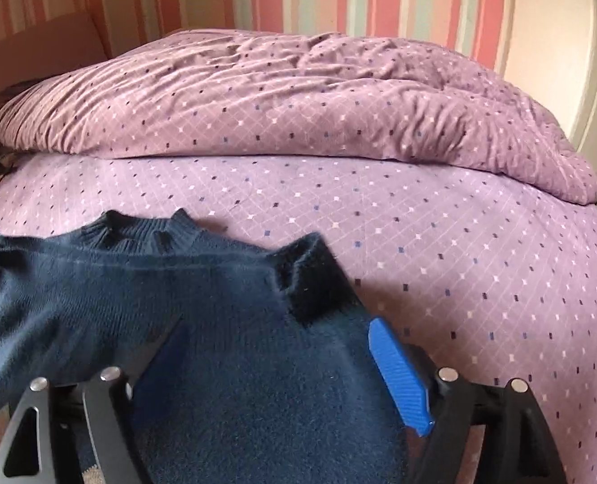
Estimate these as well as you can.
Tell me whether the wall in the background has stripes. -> Yes, the wall behind the bed is striped.
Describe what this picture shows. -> A dark blue knitted sweater lies partly folded on a bed with patterned pink-purple bedding, with two black gripper jaws in the foreground.
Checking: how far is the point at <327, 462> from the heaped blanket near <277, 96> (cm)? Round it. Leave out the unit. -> 46
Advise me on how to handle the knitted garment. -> Grip the fabric gently, avoiding snags.
